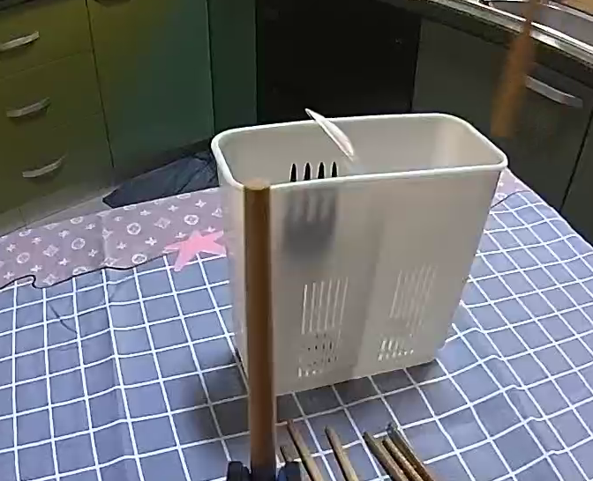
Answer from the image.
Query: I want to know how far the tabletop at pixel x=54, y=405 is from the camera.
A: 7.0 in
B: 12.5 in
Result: B
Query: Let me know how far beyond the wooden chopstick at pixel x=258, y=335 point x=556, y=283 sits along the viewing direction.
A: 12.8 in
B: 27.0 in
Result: A
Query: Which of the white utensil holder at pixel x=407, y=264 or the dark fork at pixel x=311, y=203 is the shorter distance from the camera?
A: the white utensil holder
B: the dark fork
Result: B
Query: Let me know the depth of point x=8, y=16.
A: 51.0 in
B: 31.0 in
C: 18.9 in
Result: A
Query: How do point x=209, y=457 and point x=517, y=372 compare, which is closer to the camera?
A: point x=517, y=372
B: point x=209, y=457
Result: B
